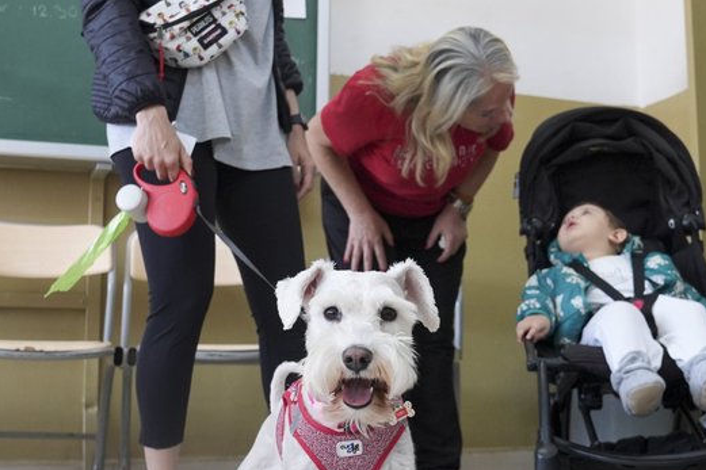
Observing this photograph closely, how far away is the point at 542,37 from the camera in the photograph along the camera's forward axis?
442 centimetres

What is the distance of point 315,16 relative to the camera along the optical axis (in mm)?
3994

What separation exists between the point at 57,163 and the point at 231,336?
874mm

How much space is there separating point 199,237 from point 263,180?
209 millimetres

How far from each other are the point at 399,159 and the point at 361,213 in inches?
6.7

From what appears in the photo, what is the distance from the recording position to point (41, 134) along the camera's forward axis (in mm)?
3717

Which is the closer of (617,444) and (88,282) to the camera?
(617,444)

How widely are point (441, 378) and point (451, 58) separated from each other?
0.96 m

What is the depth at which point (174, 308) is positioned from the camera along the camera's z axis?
2.19m

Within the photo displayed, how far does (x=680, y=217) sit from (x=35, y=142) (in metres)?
2.21

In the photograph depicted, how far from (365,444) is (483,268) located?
8.72 feet

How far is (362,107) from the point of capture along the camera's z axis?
2.53m

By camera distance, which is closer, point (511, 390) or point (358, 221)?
point (358, 221)

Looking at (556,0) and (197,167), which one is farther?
(556,0)

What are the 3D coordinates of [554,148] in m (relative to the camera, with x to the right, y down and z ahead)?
(0.58, -0.25, 2.86)

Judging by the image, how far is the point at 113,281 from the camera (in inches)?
144

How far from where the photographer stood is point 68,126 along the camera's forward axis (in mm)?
3755

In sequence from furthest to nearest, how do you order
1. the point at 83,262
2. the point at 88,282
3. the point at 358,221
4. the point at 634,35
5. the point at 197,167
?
the point at 634,35 → the point at 88,282 → the point at 358,221 → the point at 197,167 → the point at 83,262

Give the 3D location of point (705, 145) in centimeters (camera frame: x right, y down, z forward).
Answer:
(142, -36, 398)

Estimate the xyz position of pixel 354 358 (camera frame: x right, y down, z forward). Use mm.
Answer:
(5, 177, 1474)

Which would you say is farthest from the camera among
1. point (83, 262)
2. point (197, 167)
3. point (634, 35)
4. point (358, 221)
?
point (634, 35)

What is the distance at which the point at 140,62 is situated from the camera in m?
2.07

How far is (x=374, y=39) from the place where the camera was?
13.7 feet
